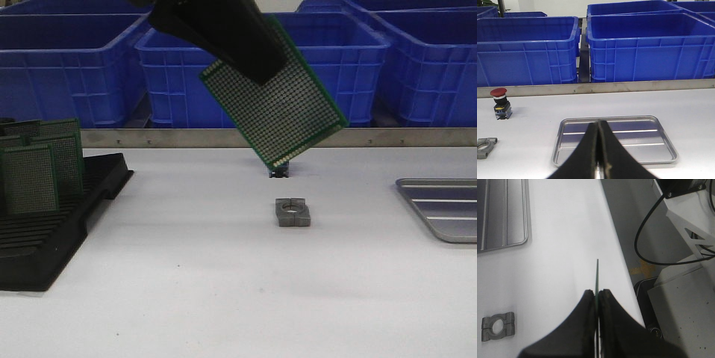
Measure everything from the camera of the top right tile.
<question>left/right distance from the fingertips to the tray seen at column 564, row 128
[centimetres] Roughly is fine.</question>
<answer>left 8 cm</answer>
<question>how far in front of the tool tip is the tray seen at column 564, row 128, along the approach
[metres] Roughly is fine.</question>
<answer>0.27 m</answer>
